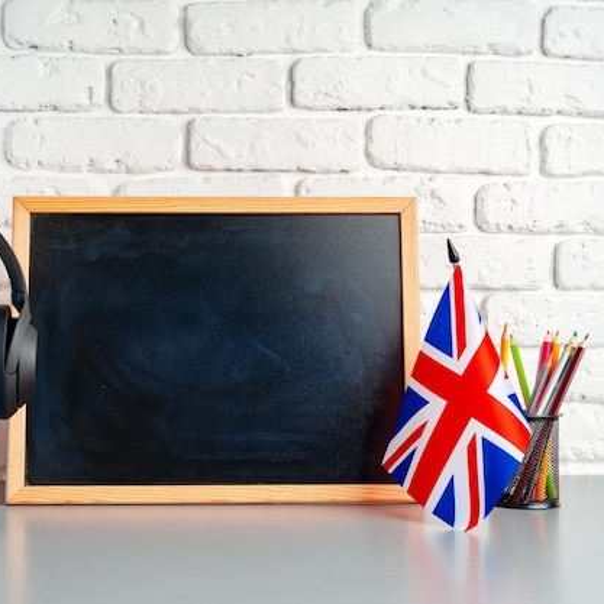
Depth of the headphone ear cup at (6, 367) from the viewer? No need to be exact. Answer: approx. 118 centimetres
Depth of the pencil holder at (536, 470) from the viewer? No need to be exact. Answer: approx. 126 centimetres
Depth of the spot at pixel (241, 131) from the viewer? No need to be exact. Answer: approx. 143 centimetres
Depth of the spot at pixel (455, 451) from the viewer? No need to be exact. Answer: approx. 121 centimetres
Depth of the spot at pixel (190, 361) from the viewer? No need to be exact. Answer: approx. 132 centimetres
